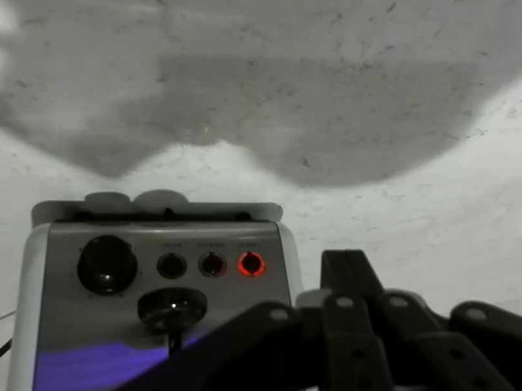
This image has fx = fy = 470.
> need width of the black knob located at (108,265)
Report lengths in centimeters. No need to be exact. Answer in JSON.
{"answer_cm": 3}
